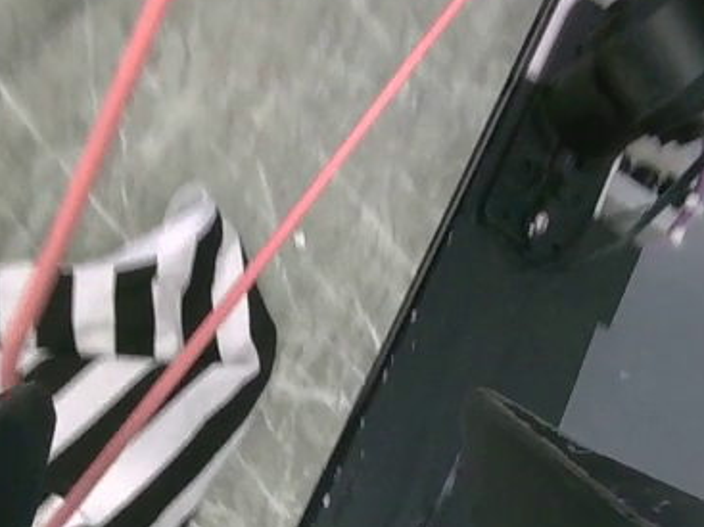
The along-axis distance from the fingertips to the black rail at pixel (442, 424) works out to 15.3 cm.
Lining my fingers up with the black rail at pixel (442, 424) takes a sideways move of 9.7 cm to the right.
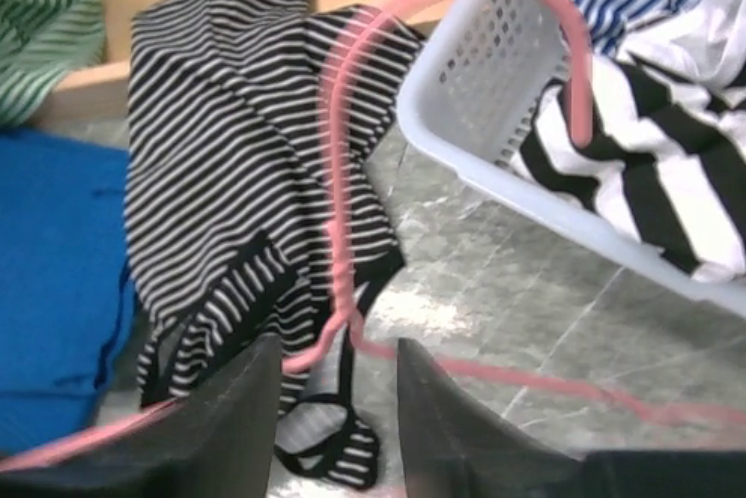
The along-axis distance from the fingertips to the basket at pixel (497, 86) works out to 29.1 cm.
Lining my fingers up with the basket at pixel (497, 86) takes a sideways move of 10.2 cm to the right.
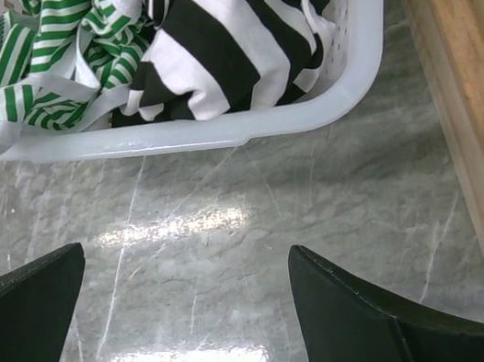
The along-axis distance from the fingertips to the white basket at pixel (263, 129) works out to 6.2 cm.
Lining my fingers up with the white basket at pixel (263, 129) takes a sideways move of 3.7 cm to the right.
